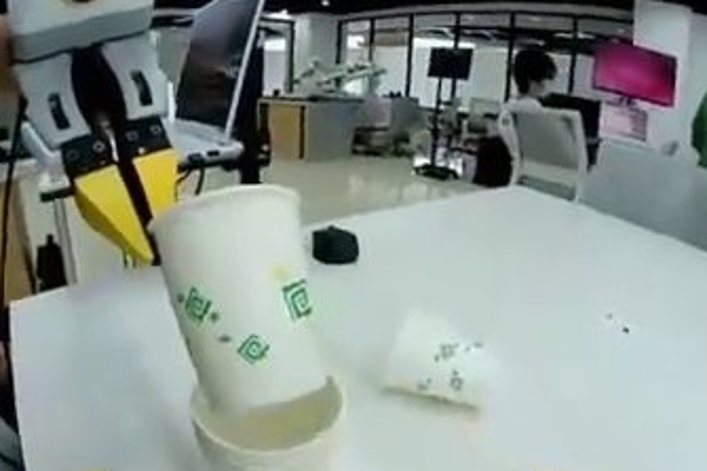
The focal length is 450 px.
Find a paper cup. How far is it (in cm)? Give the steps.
Pixel: (233, 258)
Opposite edges: (219, 190), (272, 401)
Size in pixels = sqrt((272 - 219)^2 + (401 - 190)^2) = 218 px
True size ≈ 8.5 cm
Depth = focal length * true size / size in pixels = 450 * 8.5 / 218 = 17.5 cm
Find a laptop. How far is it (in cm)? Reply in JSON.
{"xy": [224, 26], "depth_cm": 58.4}
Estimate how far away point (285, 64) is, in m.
5.55
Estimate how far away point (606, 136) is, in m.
2.43
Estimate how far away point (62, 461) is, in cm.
26.4
